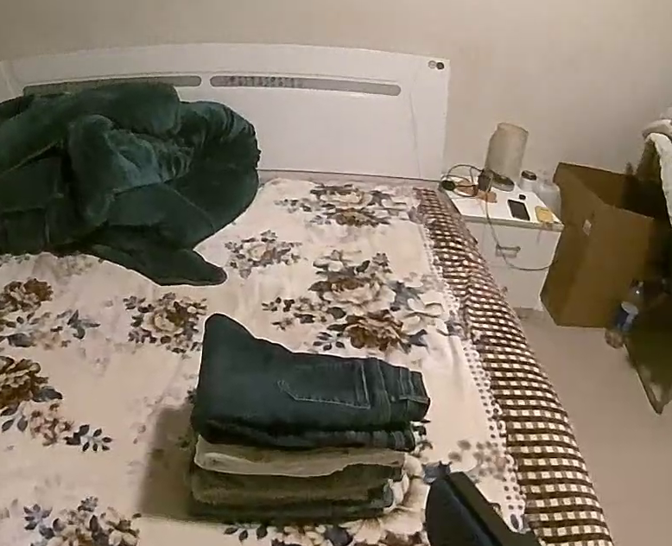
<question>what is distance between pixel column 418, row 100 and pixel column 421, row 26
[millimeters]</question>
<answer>289 mm</answer>
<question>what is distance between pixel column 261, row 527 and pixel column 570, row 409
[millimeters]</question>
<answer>1409 mm</answer>
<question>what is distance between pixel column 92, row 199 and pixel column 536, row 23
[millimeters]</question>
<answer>1768 mm</answer>
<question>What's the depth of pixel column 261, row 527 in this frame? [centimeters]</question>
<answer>73.0 cm</answer>
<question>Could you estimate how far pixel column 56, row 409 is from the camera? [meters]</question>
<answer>0.846 m</answer>
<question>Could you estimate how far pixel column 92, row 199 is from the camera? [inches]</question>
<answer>48.5 in</answer>
